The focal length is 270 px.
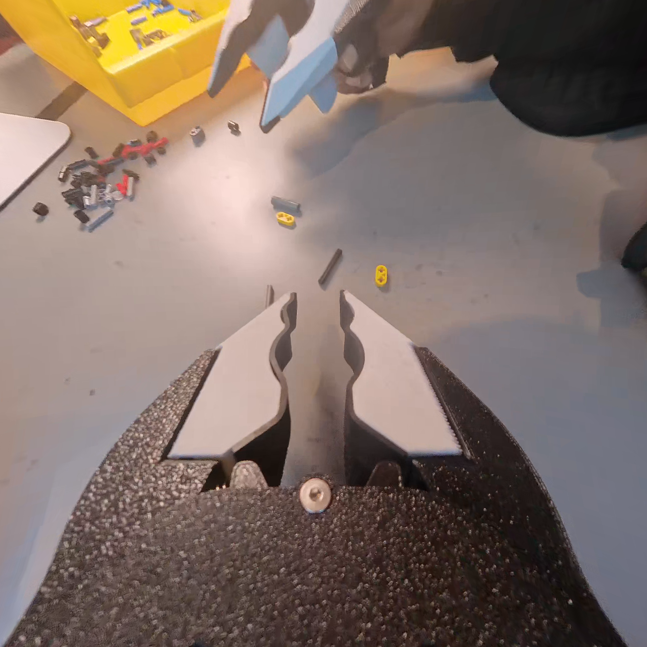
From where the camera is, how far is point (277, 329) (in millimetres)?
105

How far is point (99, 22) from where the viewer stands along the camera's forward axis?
0.373m

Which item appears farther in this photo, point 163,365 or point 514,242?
point 514,242

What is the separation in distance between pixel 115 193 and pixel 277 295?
18.2 cm

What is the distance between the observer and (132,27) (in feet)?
1.198

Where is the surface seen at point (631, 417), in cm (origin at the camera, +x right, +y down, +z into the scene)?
(16.6, 5.1, 14.7)

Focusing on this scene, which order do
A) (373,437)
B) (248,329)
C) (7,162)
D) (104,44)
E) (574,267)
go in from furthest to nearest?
(104,44) → (7,162) → (574,267) → (248,329) → (373,437)

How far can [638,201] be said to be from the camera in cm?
20.6

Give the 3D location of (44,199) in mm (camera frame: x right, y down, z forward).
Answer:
(-249, -110, 242)

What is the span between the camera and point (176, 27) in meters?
0.360

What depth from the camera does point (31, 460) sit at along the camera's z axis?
6.07 inches

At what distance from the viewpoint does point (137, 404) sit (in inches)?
6.46

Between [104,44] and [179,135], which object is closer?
[179,135]

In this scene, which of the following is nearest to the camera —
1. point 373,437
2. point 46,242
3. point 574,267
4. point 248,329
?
point 373,437

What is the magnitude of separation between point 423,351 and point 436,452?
38 millimetres

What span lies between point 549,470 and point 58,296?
33.0 centimetres

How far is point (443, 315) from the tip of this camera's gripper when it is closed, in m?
0.083

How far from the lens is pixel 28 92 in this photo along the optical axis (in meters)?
0.319

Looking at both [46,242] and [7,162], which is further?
[7,162]

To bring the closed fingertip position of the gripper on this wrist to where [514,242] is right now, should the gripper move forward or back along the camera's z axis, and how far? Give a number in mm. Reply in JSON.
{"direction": "forward", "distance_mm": 45}

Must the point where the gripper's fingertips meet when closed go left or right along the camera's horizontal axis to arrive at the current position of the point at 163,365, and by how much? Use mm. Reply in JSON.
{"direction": "left", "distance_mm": 102}

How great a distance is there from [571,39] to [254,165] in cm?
28.7

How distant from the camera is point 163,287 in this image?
198 mm

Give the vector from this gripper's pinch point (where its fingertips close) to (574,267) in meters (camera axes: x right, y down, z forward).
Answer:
(0.172, -0.024, 0.033)

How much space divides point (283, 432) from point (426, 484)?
35 millimetres

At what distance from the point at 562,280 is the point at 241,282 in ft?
0.724

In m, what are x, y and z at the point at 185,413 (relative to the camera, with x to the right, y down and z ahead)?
(-0.037, 0.024, 0.072)
